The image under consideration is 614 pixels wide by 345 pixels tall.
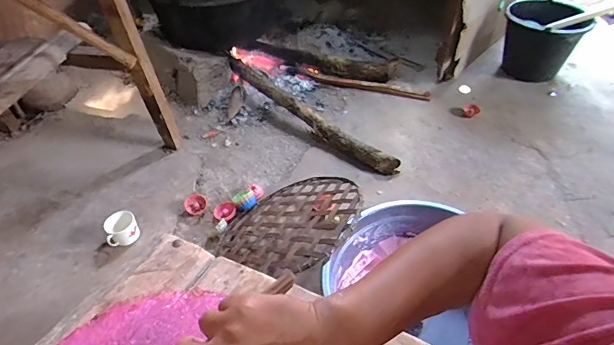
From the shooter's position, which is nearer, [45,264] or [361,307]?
[361,307]

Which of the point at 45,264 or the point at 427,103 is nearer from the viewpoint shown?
the point at 45,264

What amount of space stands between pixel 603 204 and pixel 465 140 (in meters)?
0.436

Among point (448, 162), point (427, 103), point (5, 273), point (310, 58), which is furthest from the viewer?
point (310, 58)

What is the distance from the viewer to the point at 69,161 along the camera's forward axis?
1.372 meters

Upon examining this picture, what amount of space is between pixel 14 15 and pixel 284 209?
4.112ft

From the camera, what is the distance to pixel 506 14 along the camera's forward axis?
1.527 meters

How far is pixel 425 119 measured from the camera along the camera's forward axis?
142.2 centimetres

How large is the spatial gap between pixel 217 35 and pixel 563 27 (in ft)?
4.354

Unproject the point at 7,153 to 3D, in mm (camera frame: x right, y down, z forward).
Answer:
(-1056, -68, 1422)

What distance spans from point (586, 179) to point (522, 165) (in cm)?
19.2

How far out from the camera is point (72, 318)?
0.609 m

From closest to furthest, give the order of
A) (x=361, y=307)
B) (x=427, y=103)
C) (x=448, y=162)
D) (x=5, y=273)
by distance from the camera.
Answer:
(x=361, y=307), (x=5, y=273), (x=448, y=162), (x=427, y=103)

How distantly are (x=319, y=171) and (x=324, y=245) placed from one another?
445mm

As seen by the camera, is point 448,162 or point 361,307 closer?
point 361,307

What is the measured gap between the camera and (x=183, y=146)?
140.0 cm

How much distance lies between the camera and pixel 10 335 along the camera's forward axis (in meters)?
0.935

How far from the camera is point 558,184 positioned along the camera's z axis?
1.224 metres

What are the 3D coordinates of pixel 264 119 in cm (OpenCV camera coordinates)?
(-16.2, -20.1, 150.8)

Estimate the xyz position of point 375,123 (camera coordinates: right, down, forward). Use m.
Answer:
(0.254, -0.183, 1.467)

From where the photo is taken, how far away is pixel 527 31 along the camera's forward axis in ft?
4.755

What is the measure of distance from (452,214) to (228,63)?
1.087 metres

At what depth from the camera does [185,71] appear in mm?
1541
